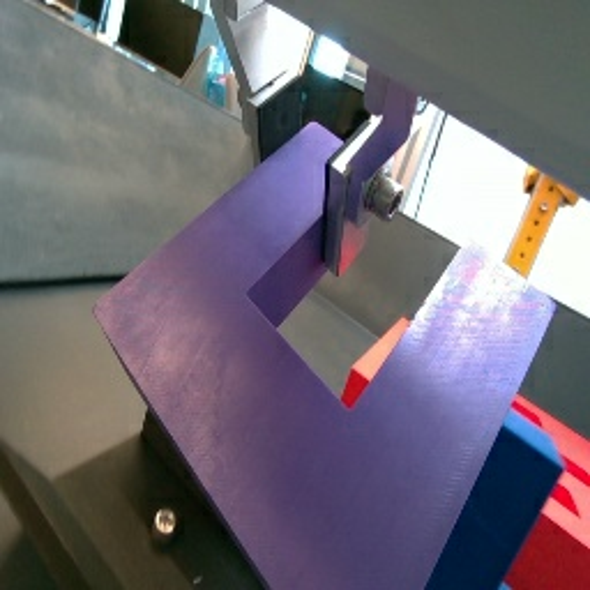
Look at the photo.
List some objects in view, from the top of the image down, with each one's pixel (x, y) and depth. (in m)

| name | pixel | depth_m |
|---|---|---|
| yellow metal bracket | [547, 194] | 0.523 |
| blue block | [524, 464] | 0.157 |

